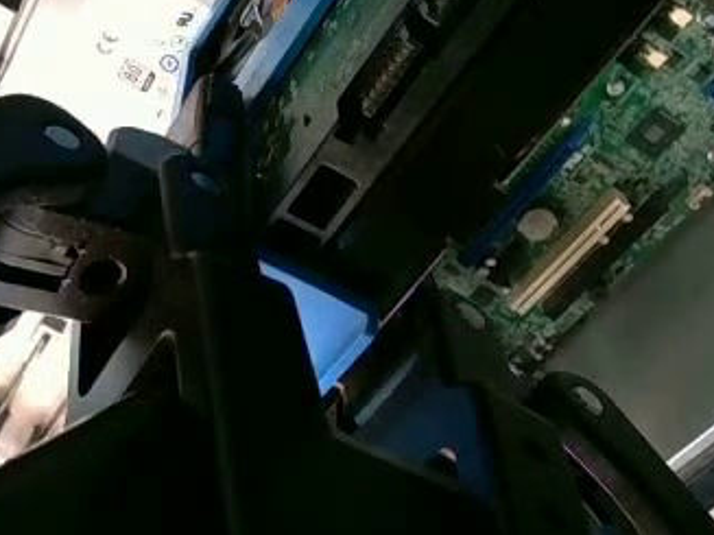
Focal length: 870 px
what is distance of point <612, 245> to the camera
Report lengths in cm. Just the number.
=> 49.4
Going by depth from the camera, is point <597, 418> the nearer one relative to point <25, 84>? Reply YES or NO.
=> YES
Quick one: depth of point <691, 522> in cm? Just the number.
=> 11.5
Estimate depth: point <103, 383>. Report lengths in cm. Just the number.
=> 10.1
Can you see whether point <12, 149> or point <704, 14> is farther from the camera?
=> point <704, 14>
